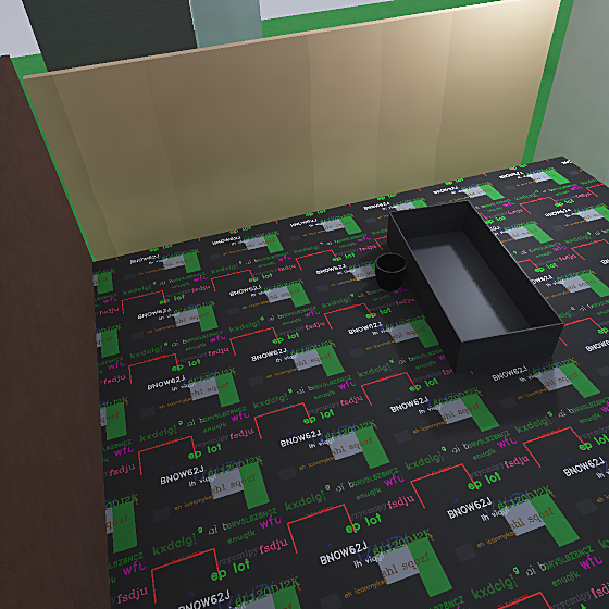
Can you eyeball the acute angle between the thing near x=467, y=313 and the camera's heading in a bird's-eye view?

8 deg

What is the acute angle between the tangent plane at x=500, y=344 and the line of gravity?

0 deg

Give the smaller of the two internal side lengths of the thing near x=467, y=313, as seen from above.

161 mm

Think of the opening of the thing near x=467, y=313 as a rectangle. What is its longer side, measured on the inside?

357 mm

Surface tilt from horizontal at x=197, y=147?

90 deg

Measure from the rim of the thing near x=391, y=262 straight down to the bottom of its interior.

45 mm

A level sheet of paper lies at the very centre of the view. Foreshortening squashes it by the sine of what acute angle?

43 deg

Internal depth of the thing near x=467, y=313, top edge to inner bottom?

72 mm

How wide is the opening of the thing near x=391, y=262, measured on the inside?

52 mm

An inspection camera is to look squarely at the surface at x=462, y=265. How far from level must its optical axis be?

90 deg

